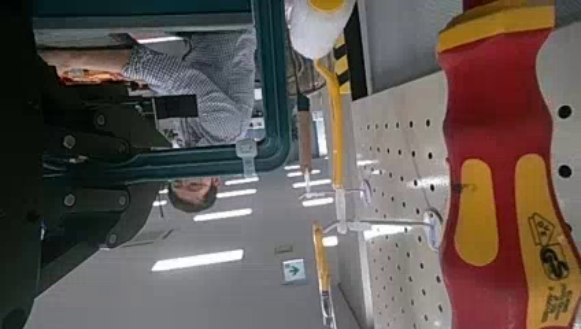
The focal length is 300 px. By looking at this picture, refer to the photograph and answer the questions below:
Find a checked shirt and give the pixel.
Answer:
(206, 69)

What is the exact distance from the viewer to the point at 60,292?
3.673 metres

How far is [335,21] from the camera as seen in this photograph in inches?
7.94

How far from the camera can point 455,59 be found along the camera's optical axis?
7.3 centimetres

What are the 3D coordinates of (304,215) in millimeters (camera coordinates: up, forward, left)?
(-670, 4162, -176)

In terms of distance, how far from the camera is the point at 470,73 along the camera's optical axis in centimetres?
7.2

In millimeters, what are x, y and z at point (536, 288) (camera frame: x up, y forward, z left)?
(-27, 66, -55)

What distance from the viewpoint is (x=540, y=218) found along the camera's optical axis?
68 mm

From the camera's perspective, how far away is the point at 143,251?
13.295ft

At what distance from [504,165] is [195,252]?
4.213m

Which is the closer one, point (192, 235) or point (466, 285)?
point (466, 285)

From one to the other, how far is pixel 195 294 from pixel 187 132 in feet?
9.331

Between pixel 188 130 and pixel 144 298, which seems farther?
pixel 144 298

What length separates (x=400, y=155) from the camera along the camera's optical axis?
31.7 cm

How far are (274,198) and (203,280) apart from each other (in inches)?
61.36

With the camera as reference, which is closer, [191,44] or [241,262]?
[191,44]

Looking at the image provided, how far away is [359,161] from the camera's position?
1.490 feet

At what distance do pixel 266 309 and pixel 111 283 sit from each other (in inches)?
81.48
